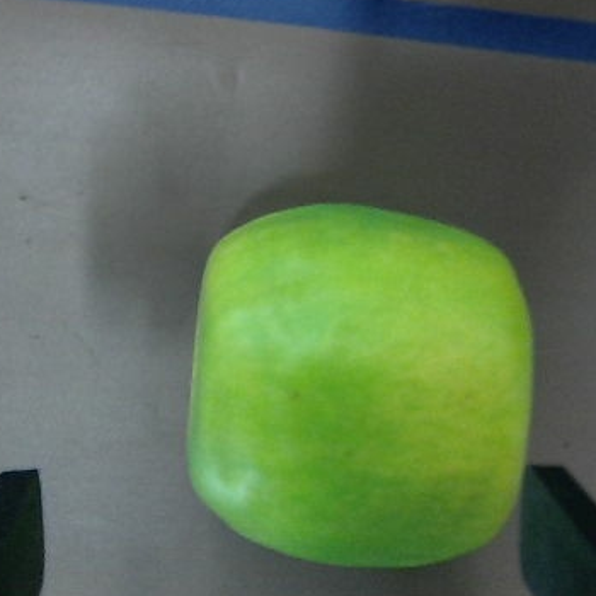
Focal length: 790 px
The straight-line distance between the gripper tips and the green apple @ (x=361, y=397) is 2.8 centimetres.
